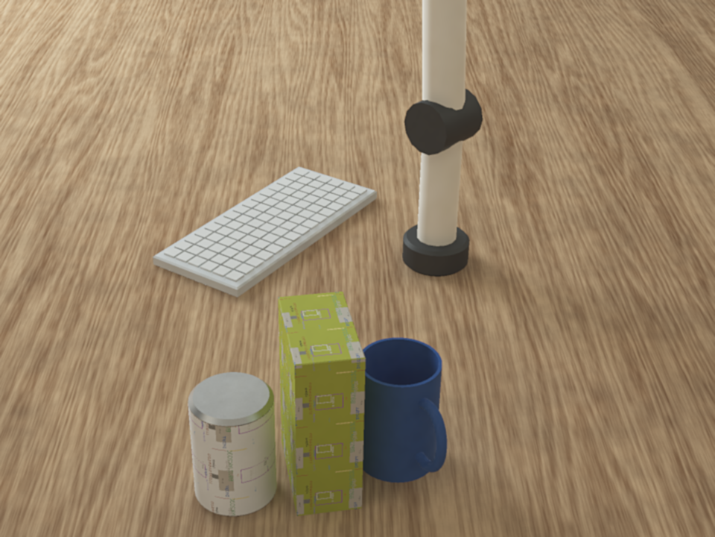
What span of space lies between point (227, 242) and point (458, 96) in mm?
341

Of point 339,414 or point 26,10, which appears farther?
point 26,10

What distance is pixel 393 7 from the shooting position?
2.217 metres

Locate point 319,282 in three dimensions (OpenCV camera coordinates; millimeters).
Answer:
(-46, 16, 1332)

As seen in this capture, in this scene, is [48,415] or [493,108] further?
[493,108]

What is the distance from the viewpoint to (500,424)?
3.641 ft

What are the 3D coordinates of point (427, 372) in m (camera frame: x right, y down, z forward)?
(0.065, 0.097, 1.045)

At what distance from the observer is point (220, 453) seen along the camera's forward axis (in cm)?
95.2

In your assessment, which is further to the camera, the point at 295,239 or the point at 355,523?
the point at 295,239

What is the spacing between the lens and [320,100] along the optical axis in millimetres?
1807

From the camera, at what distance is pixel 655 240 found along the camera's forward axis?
1.432 metres

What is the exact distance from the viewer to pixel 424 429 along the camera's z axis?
101.3cm

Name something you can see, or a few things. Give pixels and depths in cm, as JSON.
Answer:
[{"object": "box", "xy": [322, 402], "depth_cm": 93.4}, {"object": "keyboard", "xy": [264, 230], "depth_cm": 140.4}]

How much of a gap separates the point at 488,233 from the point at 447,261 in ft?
0.416

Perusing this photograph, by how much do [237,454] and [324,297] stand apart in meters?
0.157

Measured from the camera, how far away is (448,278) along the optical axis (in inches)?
52.93

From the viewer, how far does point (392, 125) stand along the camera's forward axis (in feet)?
5.662

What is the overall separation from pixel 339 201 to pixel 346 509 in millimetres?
560
